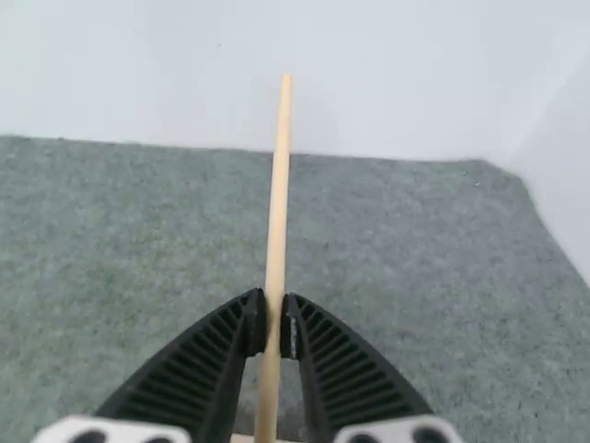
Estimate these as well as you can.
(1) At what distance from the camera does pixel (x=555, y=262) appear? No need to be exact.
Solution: The image puts pixel (x=555, y=262) at a depth of 20 in.
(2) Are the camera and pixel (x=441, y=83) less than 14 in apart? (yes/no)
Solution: no
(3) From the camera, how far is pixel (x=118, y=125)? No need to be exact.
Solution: The depth of pixel (x=118, y=125) is 18 in.
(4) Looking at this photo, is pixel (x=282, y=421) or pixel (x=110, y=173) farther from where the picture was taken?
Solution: Measured from the camera, the farther of pixel (x=282, y=421) and pixel (x=110, y=173) is pixel (x=110, y=173).
